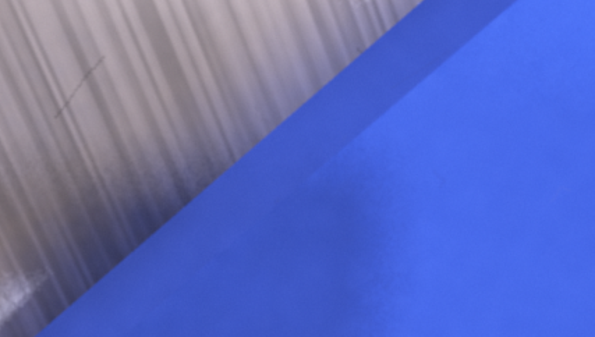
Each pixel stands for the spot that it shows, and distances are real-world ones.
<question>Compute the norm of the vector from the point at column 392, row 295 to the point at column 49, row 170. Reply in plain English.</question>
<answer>That's roughly 5.5 cm.</answer>
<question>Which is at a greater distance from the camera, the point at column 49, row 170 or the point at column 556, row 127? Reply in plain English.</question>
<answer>The point at column 49, row 170 is more distant.</answer>
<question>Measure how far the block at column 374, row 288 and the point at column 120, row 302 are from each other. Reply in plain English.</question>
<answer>roughly 3.4 cm</answer>
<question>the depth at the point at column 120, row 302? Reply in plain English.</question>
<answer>14.4 cm.</answer>
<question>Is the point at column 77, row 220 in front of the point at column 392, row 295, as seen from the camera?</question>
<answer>no</answer>
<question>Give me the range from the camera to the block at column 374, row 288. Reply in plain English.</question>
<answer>Depth: 13.4 cm.</answer>
